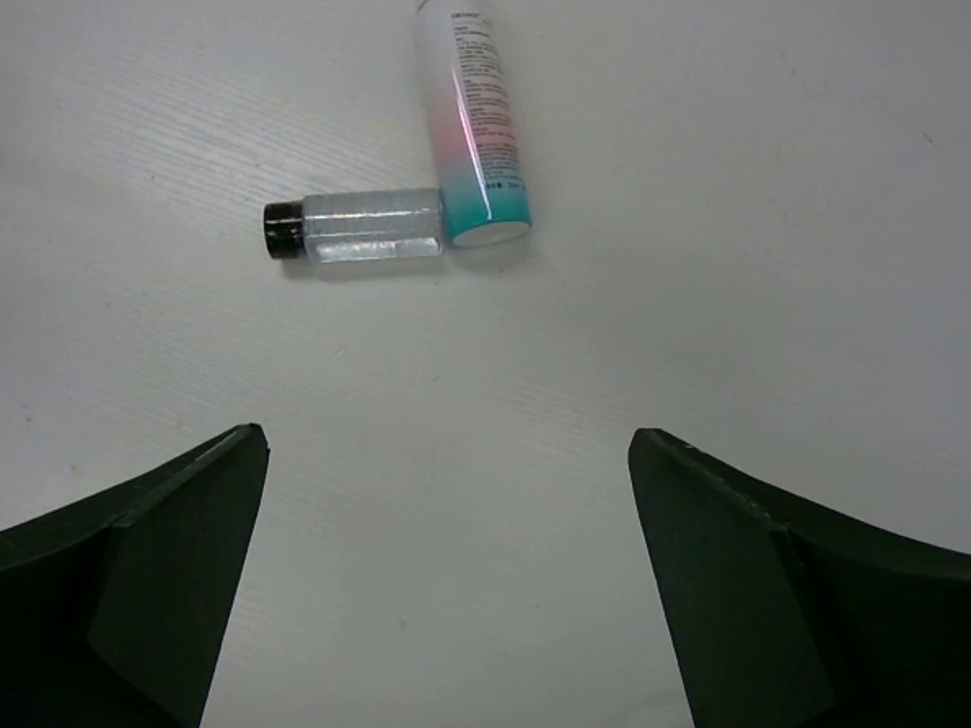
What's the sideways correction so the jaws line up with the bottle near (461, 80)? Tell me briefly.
0.3 inches right to line up with the bottle near (461, 80).

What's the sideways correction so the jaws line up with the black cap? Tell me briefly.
3.2 inches left to line up with the black cap.

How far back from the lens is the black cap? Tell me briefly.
Close to 12.6 inches.

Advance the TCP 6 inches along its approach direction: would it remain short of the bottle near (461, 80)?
yes

